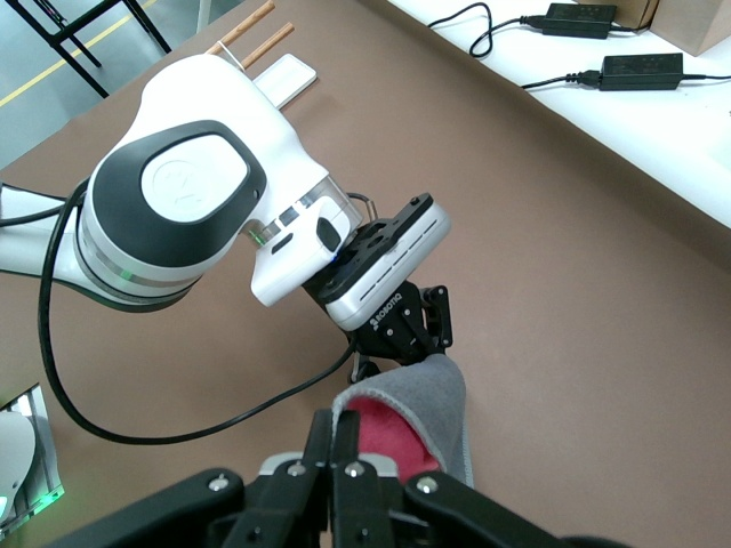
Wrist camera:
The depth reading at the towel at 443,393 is 0.31 metres.
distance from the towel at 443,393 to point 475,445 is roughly 0.25 metres
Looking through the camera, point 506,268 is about 0.61 metres away.
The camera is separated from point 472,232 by 0.64 metres.
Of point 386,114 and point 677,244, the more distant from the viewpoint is point 386,114.
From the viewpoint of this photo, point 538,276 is 0.59 metres away.
